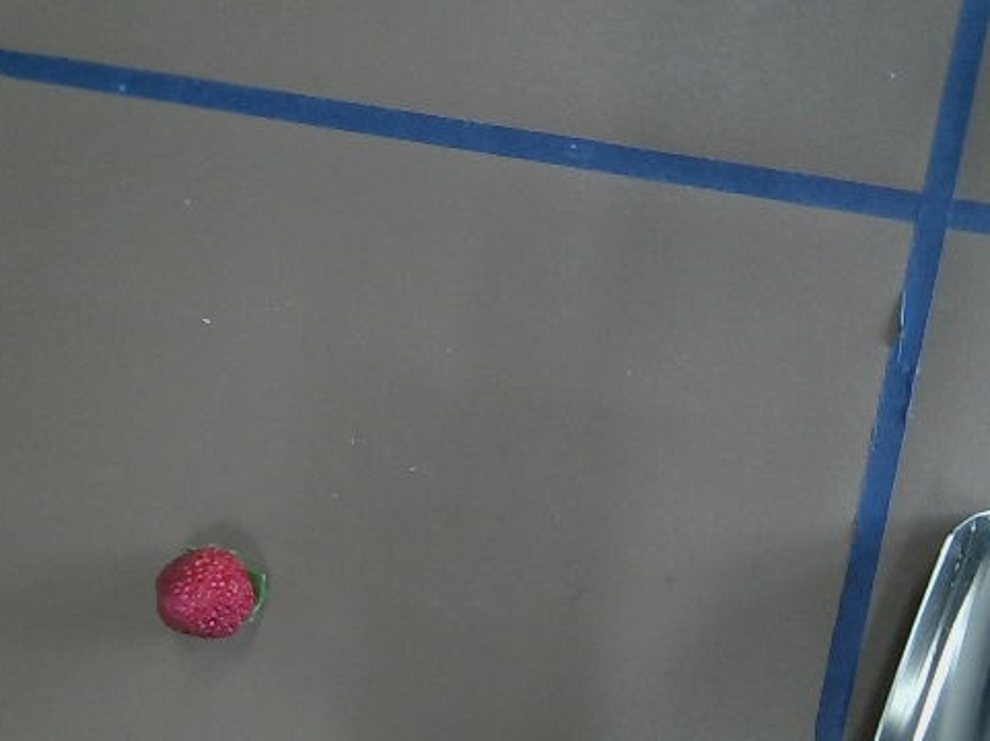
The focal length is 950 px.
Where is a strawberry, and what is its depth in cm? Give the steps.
Position in the image: (206, 591)
Edge pixels: (157, 591), (264, 591)
Span in the image = 264 - 157 = 107 px
Real span ≈ 3.5 cm
Depth = focal length · real span / span in the image = 950 · 3.5 / 107 = 31.1 cm
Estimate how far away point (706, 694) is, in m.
0.325
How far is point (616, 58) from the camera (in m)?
0.325
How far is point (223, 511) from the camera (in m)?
0.339
